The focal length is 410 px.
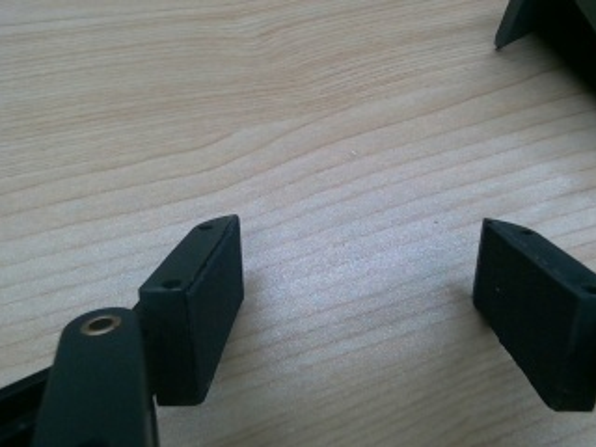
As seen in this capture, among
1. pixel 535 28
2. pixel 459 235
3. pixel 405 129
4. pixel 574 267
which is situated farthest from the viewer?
pixel 535 28

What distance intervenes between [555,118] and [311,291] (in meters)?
0.107

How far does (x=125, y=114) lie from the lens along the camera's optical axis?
0.144 m

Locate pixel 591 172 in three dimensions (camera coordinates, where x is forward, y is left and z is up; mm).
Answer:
(125, -95, 17)

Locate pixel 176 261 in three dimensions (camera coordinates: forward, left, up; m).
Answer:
(0.076, 0.022, -0.007)

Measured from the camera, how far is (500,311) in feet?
0.267

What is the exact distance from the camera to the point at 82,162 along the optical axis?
13.5 cm

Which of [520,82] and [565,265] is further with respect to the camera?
[520,82]

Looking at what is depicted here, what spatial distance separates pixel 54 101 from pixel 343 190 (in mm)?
109

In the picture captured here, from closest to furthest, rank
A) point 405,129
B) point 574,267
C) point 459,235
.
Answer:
point 574,267 → point 459,235 → point 405,129

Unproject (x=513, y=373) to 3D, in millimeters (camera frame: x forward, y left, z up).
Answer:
(97, -53, -37)

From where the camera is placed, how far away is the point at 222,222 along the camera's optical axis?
0.090 meters

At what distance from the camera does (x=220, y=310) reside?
8.1 centimetres

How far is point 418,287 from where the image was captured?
0.109 metres

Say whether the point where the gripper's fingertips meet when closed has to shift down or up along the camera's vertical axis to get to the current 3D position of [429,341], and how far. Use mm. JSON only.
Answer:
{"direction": "down", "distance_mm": 23}

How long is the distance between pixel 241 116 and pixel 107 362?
101 millimetres

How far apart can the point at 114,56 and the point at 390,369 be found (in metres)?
0.150

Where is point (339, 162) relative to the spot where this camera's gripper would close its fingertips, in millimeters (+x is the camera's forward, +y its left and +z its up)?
(18, 2, 27)

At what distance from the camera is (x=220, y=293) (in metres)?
0.081

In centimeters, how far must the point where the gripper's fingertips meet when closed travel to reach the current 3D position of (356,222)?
1.1

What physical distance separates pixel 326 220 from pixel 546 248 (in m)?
0.061

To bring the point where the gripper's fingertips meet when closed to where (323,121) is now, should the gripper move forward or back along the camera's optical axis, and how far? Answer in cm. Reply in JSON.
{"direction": "forward", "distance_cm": 2.7}

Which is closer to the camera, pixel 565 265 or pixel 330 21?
pixel 565 265

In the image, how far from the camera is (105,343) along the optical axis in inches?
2.45

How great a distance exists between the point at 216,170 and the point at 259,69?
0.048 meters

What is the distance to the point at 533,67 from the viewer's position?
14.9 centimetres

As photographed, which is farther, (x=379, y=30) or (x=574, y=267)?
(x=379, y=30)
